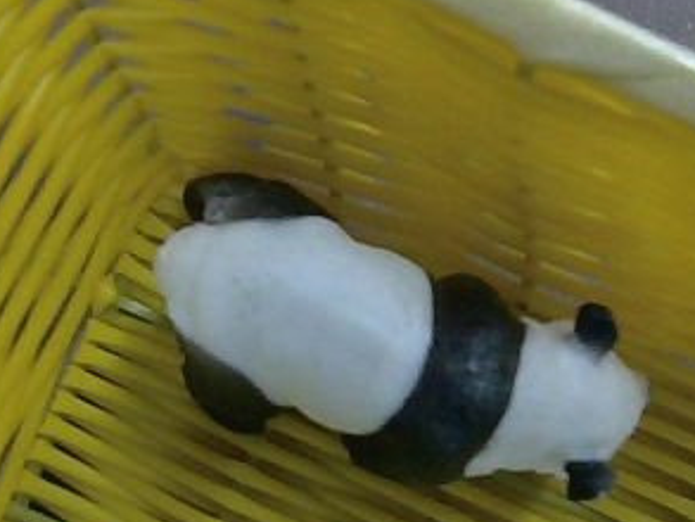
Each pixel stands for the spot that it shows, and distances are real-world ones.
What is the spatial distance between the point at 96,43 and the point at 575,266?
0.304 ft

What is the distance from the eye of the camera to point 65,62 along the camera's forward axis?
0.189m

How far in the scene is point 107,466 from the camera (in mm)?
216

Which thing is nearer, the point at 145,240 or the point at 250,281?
the point at 250,281

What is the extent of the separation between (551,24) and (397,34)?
24 millimetres

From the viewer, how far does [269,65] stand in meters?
0.185

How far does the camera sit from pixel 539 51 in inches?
5.97

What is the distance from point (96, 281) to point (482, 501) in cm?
8.8

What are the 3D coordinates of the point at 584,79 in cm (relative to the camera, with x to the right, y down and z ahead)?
(3.2, -2.4, 15.2)

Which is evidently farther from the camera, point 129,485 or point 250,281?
point 129,485

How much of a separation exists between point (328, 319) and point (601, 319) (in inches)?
1.78

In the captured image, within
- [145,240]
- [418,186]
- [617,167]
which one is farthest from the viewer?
[145,240]

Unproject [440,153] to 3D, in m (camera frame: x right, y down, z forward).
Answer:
(0.015, -0.018, 0.185)

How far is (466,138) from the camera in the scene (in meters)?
0.178

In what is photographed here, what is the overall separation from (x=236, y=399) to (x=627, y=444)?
0.079m

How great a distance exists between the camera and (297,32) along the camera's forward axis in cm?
17.3

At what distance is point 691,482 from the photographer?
0.214 meters

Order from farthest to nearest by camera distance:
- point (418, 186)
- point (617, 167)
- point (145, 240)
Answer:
point (145, 240) > point (418, 186) > point (617, 167)

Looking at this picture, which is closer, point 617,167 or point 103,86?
point 617,167

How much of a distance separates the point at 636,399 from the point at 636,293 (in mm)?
23

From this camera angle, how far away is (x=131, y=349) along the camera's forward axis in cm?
21.8

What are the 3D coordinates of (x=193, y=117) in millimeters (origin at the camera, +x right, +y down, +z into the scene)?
(-29, -27, 206)

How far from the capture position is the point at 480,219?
0.198 metres
